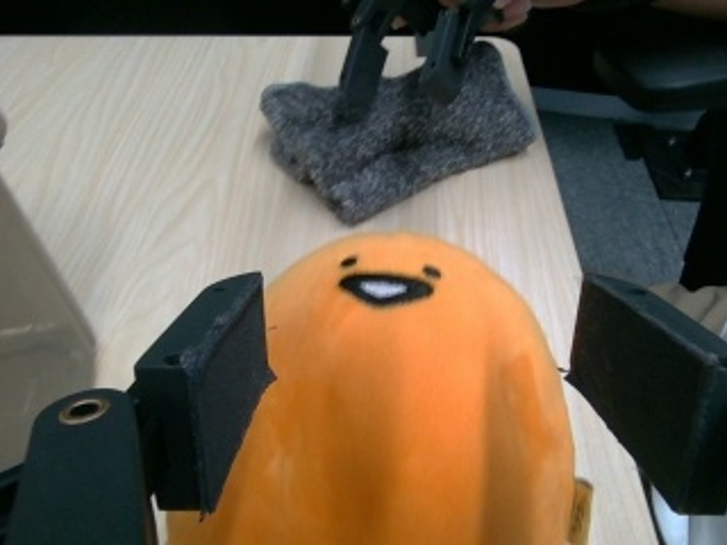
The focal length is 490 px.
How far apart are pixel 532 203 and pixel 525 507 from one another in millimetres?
231

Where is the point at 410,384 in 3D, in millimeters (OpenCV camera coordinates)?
(12, 29, 126)

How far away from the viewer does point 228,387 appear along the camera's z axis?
0.081 m

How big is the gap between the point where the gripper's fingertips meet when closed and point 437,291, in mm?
33

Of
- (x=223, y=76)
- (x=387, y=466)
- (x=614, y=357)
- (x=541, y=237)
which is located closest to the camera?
(x=614, y=357)

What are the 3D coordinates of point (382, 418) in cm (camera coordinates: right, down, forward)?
(0.5, 3.6, 12.1)

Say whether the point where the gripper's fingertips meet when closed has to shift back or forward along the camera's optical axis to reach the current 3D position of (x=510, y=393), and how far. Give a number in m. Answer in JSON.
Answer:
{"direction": "forward", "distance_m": 0.022}

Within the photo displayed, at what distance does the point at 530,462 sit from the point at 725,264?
451 mm

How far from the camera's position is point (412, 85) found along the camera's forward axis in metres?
0.325

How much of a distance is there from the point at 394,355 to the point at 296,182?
0.232 m

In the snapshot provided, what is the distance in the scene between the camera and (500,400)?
0.435ft

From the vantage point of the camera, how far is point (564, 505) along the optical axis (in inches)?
5.33

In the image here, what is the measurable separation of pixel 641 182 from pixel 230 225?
1.302m

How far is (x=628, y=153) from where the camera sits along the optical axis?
1.375 metres

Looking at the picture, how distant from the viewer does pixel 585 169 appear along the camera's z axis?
1338 millimetres

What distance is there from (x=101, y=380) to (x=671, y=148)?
5.057 feet

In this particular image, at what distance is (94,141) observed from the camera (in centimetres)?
37.8

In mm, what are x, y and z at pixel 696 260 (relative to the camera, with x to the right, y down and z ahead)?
(329, -12, 475)

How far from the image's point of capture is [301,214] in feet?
1.046

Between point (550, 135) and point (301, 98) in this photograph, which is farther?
point (550, 135)

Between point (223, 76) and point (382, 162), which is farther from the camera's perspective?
point (223, 76)

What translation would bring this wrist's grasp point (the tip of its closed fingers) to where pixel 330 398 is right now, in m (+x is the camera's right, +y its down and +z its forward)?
(-0.021, 0.025, 0.013)

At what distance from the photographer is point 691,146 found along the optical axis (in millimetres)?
1290

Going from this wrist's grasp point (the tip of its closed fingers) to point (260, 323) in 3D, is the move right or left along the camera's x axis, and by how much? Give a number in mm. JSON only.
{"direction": "left", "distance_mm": 33}

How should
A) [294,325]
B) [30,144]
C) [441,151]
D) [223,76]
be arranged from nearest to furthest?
1. [294,325]
2. [441,151]
3. [30,144]
4. [223,76]

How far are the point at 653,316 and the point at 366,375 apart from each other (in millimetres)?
69

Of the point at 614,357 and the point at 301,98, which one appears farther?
the point at 301,98
